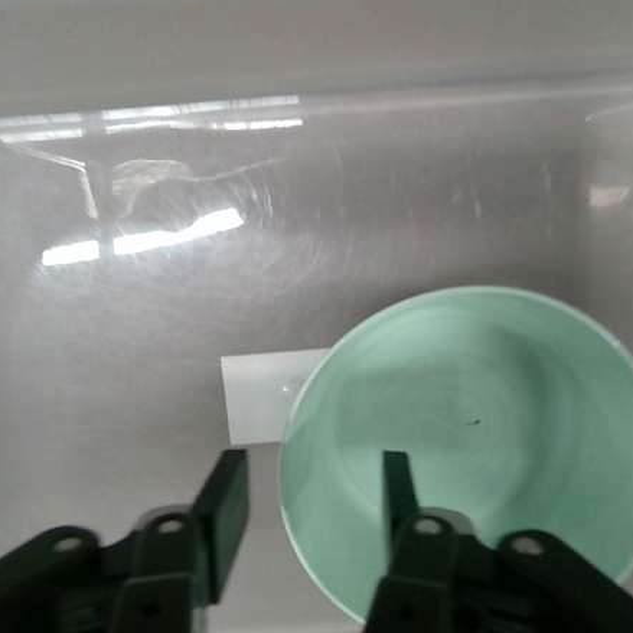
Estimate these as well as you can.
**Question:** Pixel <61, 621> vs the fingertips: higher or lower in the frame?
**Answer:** Lower.

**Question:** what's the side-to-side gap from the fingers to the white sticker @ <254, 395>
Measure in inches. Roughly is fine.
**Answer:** left by 1

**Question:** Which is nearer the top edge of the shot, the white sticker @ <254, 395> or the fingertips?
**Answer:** The white sticker @ <254, 395>.

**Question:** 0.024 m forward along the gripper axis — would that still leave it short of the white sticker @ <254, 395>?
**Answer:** Yes.

